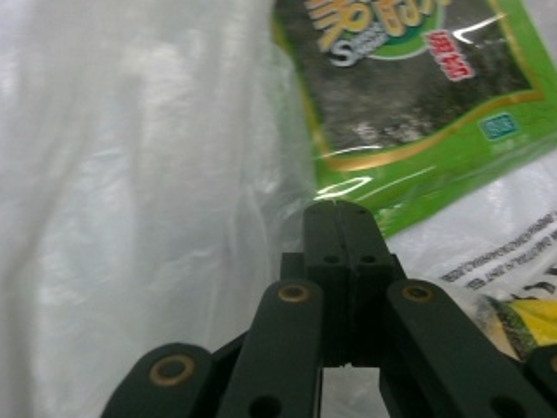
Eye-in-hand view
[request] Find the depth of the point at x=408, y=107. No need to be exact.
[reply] ~12 cm.
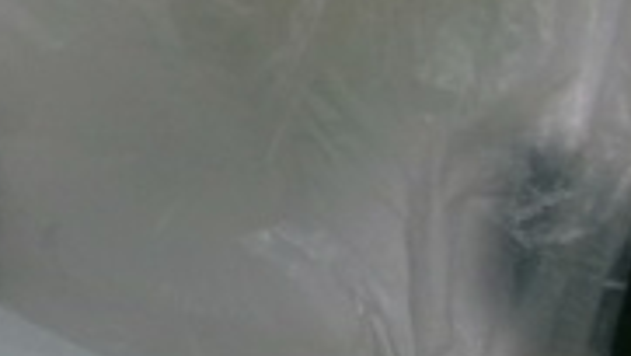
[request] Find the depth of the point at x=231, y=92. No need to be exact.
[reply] ~8 cm.
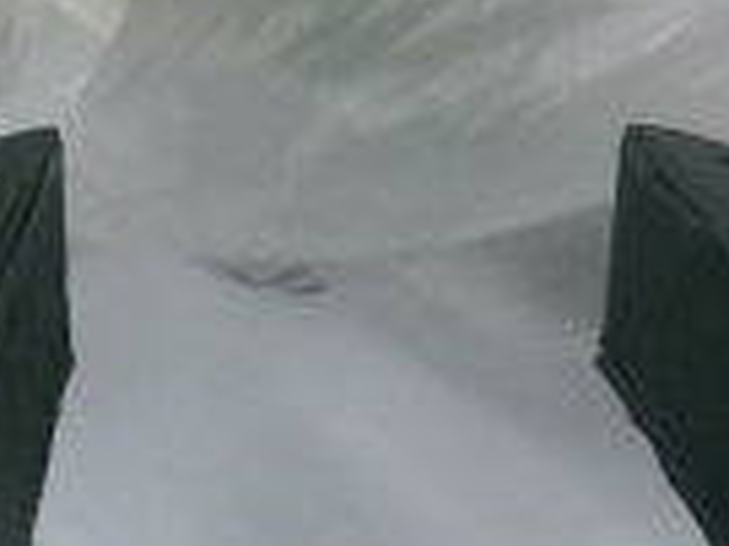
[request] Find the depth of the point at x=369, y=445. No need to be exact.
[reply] ~20 cm.
